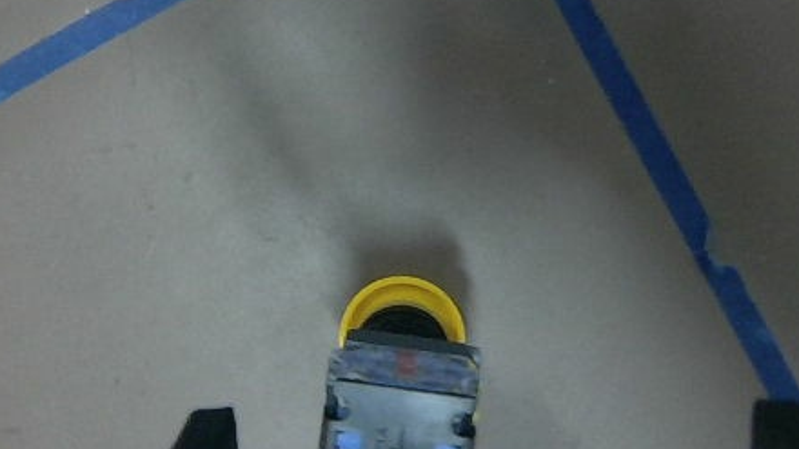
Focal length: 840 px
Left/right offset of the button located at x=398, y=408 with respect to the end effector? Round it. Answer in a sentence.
In the left-right direction, the button located at x=398, y=408 is displaced from the claw by 2 cm to the left.
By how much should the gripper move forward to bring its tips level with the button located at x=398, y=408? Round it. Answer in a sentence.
Depth-wise, along the approach, the button located at x=398, y=408 lies in front of the fingers by 3 cm.
